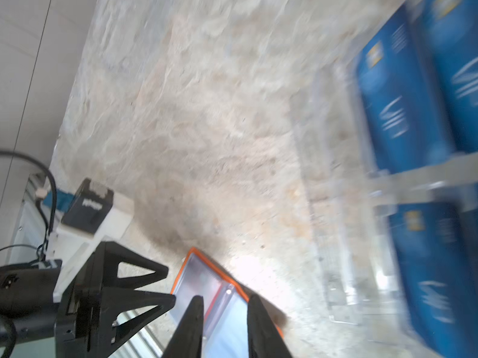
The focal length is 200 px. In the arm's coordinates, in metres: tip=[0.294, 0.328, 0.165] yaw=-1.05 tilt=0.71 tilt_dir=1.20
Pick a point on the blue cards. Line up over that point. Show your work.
Blue cards: pixel (407, 99)
Going straight down, the gripper lands at: (284, 247)
Error right in the image ≈ 0.089 m
Error up in the image ≈ 0.102 m
Image right, in the arm's axes = (cos(yaw), sin(yaw)) = (cos(-1.05), sin(-1.05)) = (0.498, -0.867)
Image up, in the arm's axes = (-sin(yaw), cos(yaw)) = (0.867, 0.498)
Move = error right × image right + error up × image up = 0.089 × (0.498, -0.867) + 0.102 × (0.867, 0.498) = (0.133, -0.026) m
Target = tip + move = (0.294, 0.328) + (0.133, -0.026) = (0.427, 0.302) m
Length of the move = √(0.133² + (-0.026)²) = 0.136 m
Lined up before the move (within 0.02 m)? 0.136 ≥ 0.02, so no
